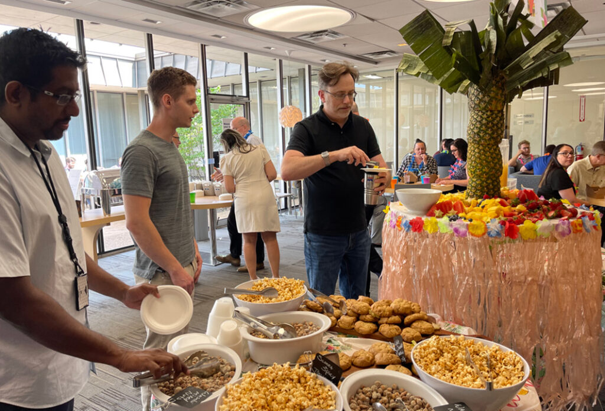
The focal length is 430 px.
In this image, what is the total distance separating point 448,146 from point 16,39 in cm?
783

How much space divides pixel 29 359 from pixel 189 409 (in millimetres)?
434

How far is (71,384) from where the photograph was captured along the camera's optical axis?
1117mm

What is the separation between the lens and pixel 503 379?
0.97 metres

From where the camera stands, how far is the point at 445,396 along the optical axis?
3.18 ft

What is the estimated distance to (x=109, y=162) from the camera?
6203 mm

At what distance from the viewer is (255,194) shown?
4.14m

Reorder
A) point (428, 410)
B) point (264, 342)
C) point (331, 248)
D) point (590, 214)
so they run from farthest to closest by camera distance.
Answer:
point (331, 248) → point (590, 214) → point (264, 342) → point (428, 410)

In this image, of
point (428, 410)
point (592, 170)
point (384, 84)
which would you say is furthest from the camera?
point (384, 84)

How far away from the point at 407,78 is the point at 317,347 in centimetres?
1017

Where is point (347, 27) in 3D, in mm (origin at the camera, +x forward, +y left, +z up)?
(6543, -684, 2696)

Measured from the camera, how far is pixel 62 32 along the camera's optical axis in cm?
558

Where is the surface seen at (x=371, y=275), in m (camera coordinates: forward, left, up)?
(4.84, -0.78, -0.78)

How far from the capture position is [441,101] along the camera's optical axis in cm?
1027

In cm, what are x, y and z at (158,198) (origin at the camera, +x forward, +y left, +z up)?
(185, 61, 3)

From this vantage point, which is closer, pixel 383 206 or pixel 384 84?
pixel 383 206

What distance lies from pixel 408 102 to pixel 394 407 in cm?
1032

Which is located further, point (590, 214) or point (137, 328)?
point (137, 328)

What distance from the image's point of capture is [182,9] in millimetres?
5367

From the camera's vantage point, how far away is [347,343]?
134 cm

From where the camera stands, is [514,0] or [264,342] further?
[514,0]

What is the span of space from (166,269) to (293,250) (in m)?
4.18

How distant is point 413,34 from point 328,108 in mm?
527
